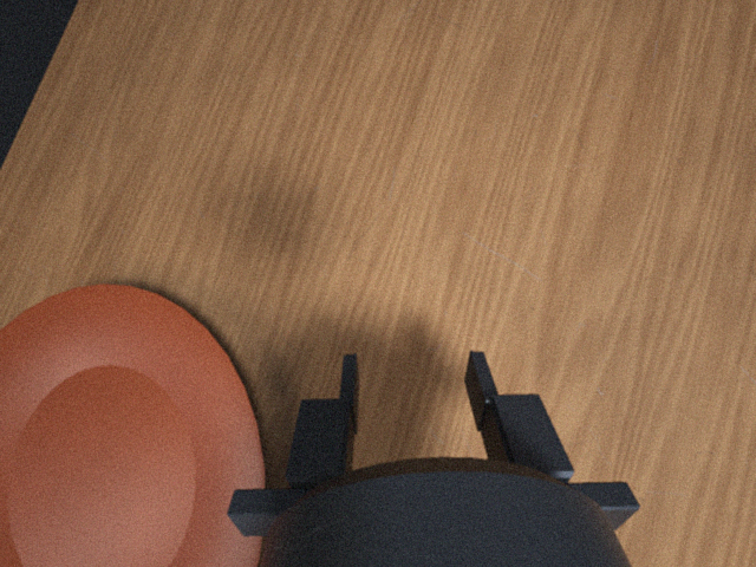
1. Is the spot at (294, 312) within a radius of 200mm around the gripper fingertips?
yes
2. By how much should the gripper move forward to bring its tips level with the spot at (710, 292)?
44mm
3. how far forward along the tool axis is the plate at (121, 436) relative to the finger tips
29mm
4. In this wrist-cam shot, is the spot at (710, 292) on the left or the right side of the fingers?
right
